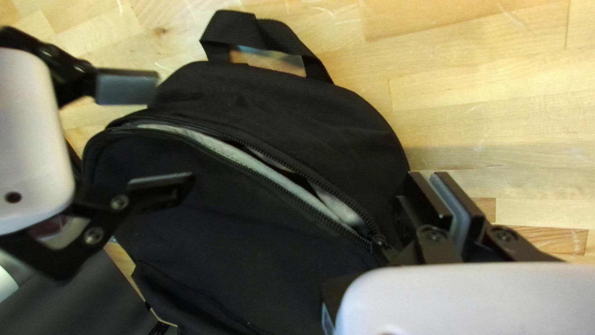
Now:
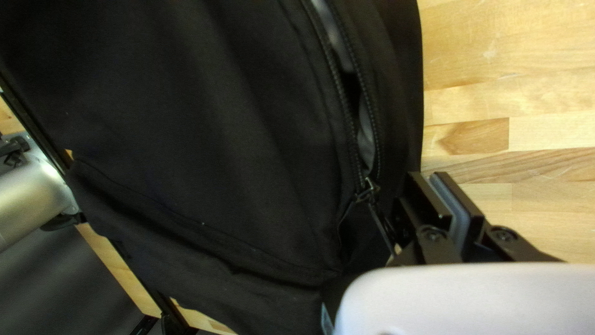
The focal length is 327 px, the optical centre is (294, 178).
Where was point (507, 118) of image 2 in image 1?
[494, 198]
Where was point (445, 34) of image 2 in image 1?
[440, 129]
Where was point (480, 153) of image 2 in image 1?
hidden
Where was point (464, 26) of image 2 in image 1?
[457, 125]
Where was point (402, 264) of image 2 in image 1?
on the gripper
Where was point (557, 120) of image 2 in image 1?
[536, 205]
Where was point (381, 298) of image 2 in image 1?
on the gripper
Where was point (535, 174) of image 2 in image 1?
hidden
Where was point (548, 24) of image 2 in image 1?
[528, 132]
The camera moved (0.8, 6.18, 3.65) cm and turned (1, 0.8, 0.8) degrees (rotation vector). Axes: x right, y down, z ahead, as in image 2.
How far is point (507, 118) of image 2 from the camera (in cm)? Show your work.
Match in image 1: (494, 198)
Lens distortion: small
With the camera's turn undone = (494, 198) rotated by (-1, -0.8, -0.8) degrees = (488, 201)
Disparity in y = 201 - 118 = 83 px
Pixels from centre = 201 - 178 = 23 px
Depth = (focal length · move down - pixels from centre · move ahead) / disparity = (327 · 6.18 - 23 · 3.65) / 83 = (2020.86 - 83.95) / 83 = 1936.91 / 83 = 23.3 cm
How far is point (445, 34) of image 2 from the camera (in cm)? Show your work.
Match in image 1: (440, 129)
Lens distortion: small
With the camera's turn undone = (440, 129) rotated by (-1, -0.8, -0.8) degrees = (434, 133)
Disparity in y = 133 - 34 = 99 px
Pixels from centre = 133 - 178 = -45 px
Depth = (focal length · move down - pixels from centre · move ahead) / disparity = (327 · 6.18 - (-45) · 3.65) / 99 = (2020.86 - (-164.25)) / 99 = 2185.11 / 99 = 22.1 cm
